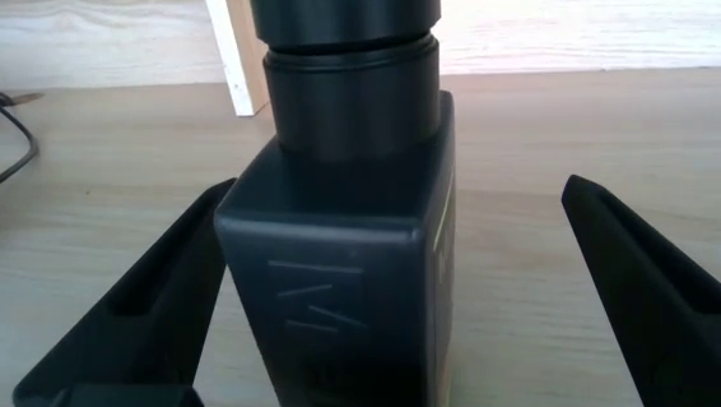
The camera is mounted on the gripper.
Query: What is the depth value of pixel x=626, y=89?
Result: 13.6 inches
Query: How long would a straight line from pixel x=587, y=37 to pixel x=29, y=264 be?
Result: 17.7 inches
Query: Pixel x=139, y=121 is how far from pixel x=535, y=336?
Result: 15.7 inches
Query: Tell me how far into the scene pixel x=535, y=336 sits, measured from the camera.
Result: 6.2 inches
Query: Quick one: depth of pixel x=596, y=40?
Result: 14.7 inches
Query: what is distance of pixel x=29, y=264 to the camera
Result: 9.2 inches
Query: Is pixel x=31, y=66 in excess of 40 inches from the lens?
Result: no
